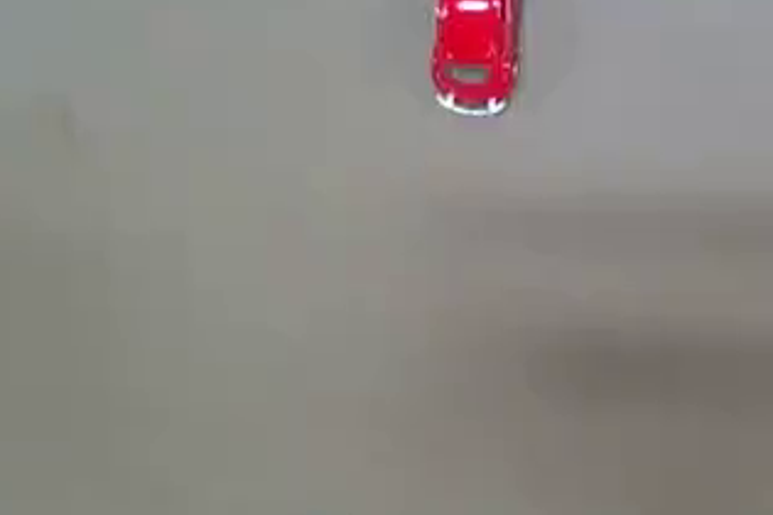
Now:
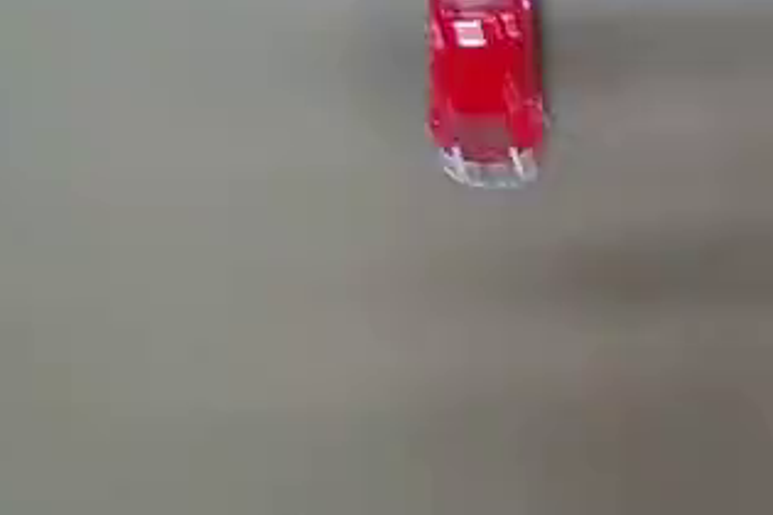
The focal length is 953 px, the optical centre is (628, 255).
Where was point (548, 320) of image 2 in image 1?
[507, 235]
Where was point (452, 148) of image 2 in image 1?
[448, 91]
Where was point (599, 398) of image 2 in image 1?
[541, 304]
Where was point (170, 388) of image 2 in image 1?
[211, 268]
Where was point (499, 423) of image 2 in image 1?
[461, 318]
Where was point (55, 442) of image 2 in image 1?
[114, 305]
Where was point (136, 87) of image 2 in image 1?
[223, 29]
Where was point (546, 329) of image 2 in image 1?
[504, 243]
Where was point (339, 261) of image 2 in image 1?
[354, 175]
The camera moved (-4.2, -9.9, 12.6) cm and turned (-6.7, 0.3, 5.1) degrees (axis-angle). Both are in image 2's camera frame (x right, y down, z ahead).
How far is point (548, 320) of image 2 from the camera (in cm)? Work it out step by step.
In image 1: (507, 235)
Lens distortion: small
With the camera's turn undone = (507, 235) rotated by (6.7, -0.3, -5.1) degrees = (495, 134)
Parallax in y = 134 − 320 = -186 px
Pixels from centre = 134 − 255 = -121 px
Depth = (focal length × move down − pixels from centre × move ahead) / parallax = (953 × (-9.9) − (-121) × 12.6) / (-186) = (-9434.7 − (-1524.6)) / (-186) = -7910.1 / (-186) = 42.5 cm
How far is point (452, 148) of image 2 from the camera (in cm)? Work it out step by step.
In image 1: (448, 91)
Lens distortion: small
With the camera's turn undone = (448, 91) rotated by (6.7, -0.3, -5.1) degrees = (419, -9)
Parallax in y = -9 − 148 = -157 px
Pixels from centre = -9 − 255 = -264 px
Depth = (focal length × move down − pixels from centre × move ahead) / parallax = (953 × (-9.9) − (-264) × 12.6) / (-157) = (-9434.7 − (-3326.4)) / (-157) = -6108.3 / (-157) = 38.9 cm
